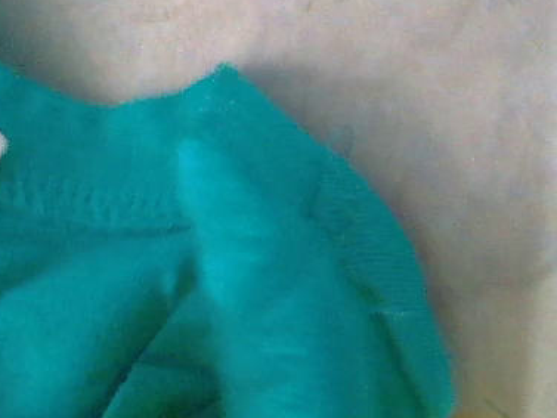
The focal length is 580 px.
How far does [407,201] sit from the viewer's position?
81 mm

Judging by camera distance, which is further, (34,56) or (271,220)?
(34,56)

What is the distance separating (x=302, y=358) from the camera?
0.069 m

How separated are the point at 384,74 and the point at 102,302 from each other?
5.2cm

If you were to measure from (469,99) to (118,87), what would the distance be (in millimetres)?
61

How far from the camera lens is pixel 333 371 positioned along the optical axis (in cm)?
6.9

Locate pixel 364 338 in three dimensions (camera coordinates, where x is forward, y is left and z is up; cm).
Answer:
(7.4, -1.1, -1.7)

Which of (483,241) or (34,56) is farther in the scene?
(34,56)

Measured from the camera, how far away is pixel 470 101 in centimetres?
7.4

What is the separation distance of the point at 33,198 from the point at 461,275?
6.6 centimetres

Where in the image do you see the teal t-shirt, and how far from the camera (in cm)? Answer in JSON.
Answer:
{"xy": [288, 377], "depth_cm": 6.8}

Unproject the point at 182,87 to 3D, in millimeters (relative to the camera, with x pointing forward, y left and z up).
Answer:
(97, 16, 20)

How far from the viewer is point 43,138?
0.093m

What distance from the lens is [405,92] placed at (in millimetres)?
78

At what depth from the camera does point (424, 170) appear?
7.9 cm

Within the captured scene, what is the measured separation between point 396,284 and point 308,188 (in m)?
0.017

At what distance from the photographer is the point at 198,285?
0.085 metres
